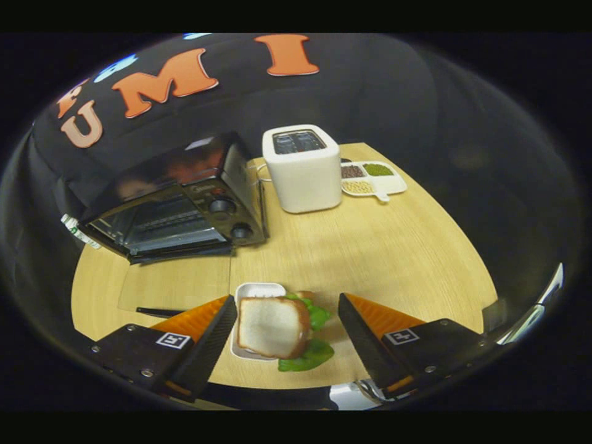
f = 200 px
[request] Depth estimate for the small white tray at (258, 290), please. In mm, please. A rough figure will do.
[reply] Roughly 273 mm.
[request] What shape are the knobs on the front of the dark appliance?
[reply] The knobs are round.
[request] Next: depth of the worktop at (379, 246) minus depth of the point at (413, 287). In mm, please. A rough figure will do.
[reply] Roughly 58 mm.
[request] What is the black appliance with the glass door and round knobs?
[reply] It is a toaster oven.
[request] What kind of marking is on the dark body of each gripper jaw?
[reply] Each one has a square black-and-white marker on it.
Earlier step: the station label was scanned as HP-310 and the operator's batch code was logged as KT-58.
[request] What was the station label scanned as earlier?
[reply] The station label was scanned as HP-310.
